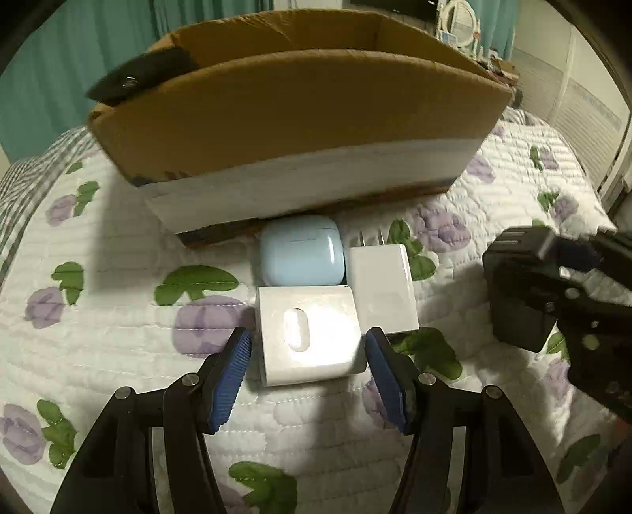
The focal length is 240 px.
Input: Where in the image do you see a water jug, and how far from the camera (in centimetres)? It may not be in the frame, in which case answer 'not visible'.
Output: not visible
Input: Do you have the white plug adapter in sight? Write 1 for yes and 0 for no.
Output: 1
Input: Can the camera see the white square charger right now? Write 1 for yes and 0 for no.
Output: 1
